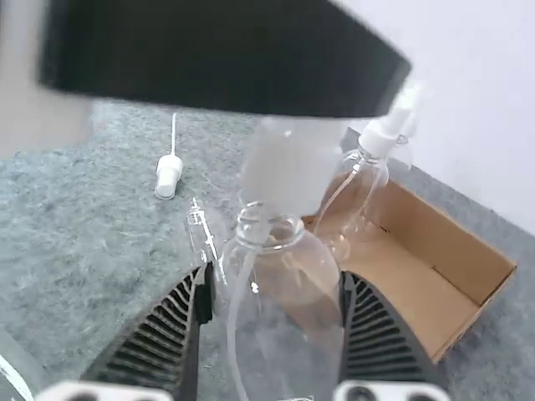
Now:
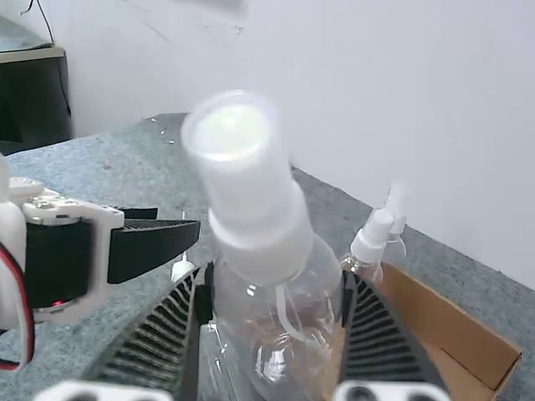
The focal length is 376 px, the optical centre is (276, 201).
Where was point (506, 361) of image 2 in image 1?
[499, 274]
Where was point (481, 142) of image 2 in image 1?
[496, 71]
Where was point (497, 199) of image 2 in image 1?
[503, 133]
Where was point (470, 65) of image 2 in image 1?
out of view
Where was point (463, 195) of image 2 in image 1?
[469, 128]
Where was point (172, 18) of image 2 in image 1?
out of view
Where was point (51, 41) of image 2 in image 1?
out of view
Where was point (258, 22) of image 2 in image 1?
out of view
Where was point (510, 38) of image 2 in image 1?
out of view
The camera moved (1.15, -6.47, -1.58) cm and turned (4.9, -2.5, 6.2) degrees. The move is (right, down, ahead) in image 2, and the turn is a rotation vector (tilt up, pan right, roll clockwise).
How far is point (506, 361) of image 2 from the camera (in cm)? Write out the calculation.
Same point in image 1: (499, 274)
Lens distortion: small
Corrected for the turn = (499, 274) rotated by (-4.9, 2.5, -6.2) degrees = (535, 284)
Shift in y = 284 - 361 = -77 px
Pixels from centre = 284 - 201 = 83 px
Depth = (focal length * move down - pixels from centre * move ahead) / shift = (376 * (-6.47) - 83 * (-1.58)) / (-77) = (-2432.72 - (-131.14)) / (-77) = -2301.58 / (-77) = 29.9 cm
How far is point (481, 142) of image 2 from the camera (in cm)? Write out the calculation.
Same point in image 1: (496, 71)
Lens distortion: small
Corrected for the turn = (496, 71) rotated by (-4.9, 2.5, -6.2) degrees = (498, 80)
Shift in y = 80 - 142 = -62 px
Pixels from centre = 80 - 201 = -121 px
Depth = (focal length * move down - pixels from centre * move ahead) / shift = (376 * (-6.47) - (-121) * (-1.58)) / (-62) = (-2432.72 - 191.18) / (-62) = -2623.9 / (-62) = 42.3 cm
